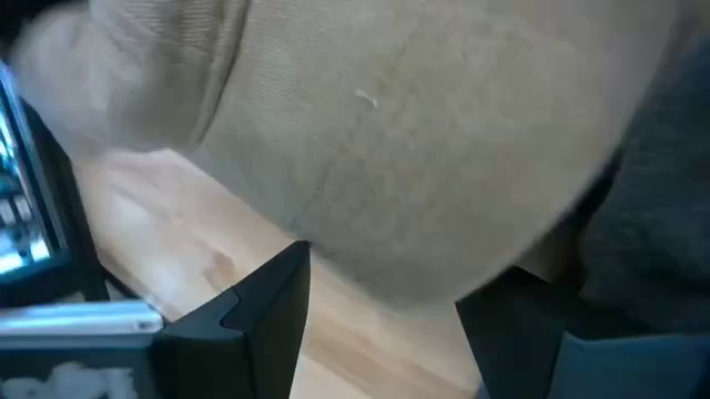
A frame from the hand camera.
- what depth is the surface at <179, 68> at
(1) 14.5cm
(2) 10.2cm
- 2
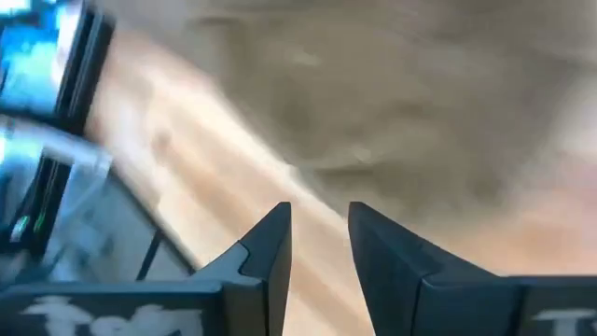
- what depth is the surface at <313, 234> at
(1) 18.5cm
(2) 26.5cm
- 2
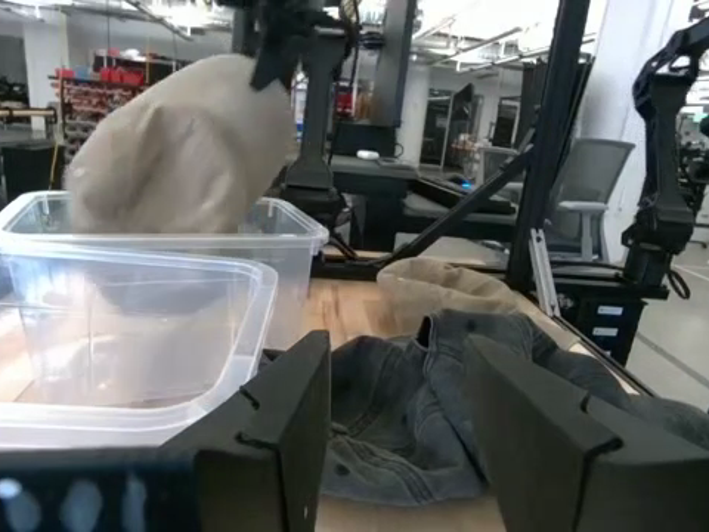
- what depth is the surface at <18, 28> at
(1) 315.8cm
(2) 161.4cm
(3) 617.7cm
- 1
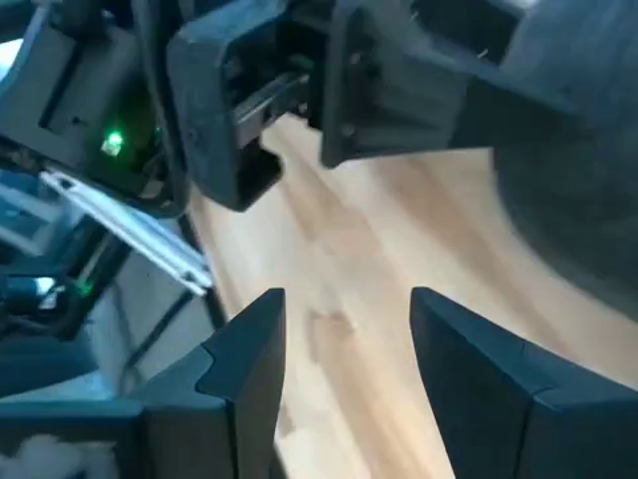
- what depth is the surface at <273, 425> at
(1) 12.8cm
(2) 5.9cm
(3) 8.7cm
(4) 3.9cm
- 3
